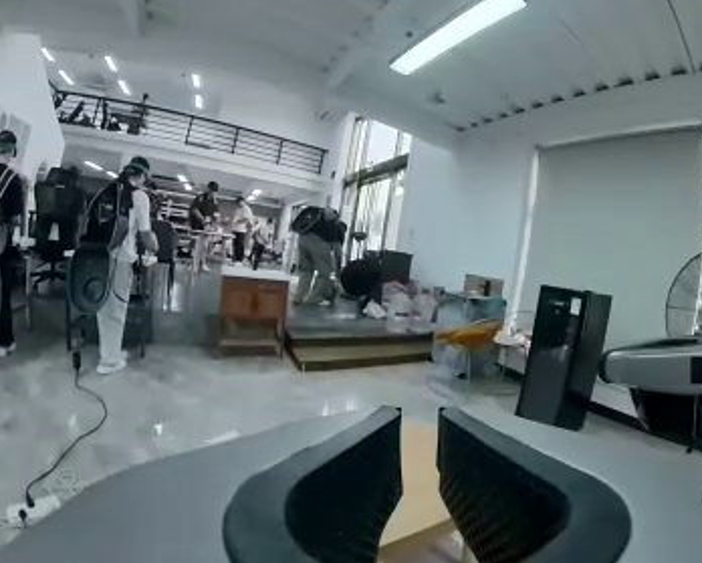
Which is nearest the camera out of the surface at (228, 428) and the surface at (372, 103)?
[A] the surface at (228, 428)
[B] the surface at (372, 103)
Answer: [A] the surface at (228, 428)
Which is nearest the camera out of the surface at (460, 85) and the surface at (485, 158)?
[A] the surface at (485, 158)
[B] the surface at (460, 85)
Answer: [B] the surface at (460, 85)
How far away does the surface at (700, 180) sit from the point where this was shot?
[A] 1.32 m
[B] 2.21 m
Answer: [A] 1.32 m
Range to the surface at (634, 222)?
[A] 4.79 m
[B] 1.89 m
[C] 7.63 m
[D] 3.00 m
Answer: [B] 1.89 m
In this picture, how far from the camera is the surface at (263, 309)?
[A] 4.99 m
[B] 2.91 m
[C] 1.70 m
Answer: [B] 2.91 m
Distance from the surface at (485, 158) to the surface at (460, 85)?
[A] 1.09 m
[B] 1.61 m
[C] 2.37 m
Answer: [A] 1.09 m
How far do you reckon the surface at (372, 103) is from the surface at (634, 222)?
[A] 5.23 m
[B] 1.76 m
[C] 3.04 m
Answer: [C] 3.04 m
